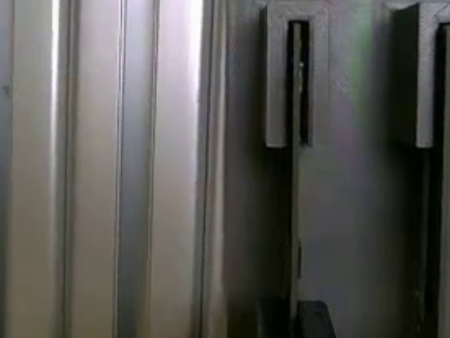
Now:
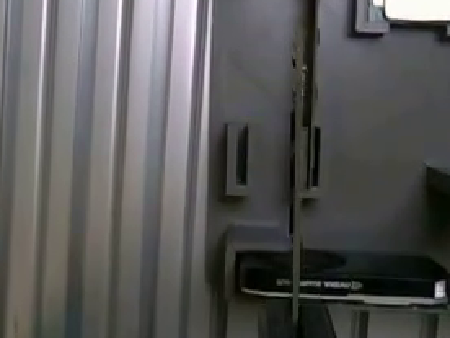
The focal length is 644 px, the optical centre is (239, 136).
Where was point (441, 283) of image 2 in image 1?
out of view
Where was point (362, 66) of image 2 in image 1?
out of view
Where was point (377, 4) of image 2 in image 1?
out of view
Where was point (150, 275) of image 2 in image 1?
out of view
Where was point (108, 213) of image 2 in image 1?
out of view
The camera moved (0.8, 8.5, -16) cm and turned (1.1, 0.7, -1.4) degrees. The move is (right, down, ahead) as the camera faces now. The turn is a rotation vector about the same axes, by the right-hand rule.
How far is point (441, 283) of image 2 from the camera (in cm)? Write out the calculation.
In image 1: out of view, so can't triangulate
Depth ~ 27.7 cm
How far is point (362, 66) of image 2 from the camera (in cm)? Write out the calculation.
In image 1: out of view, so can't triangulate
Depth ~ 34.0 cm
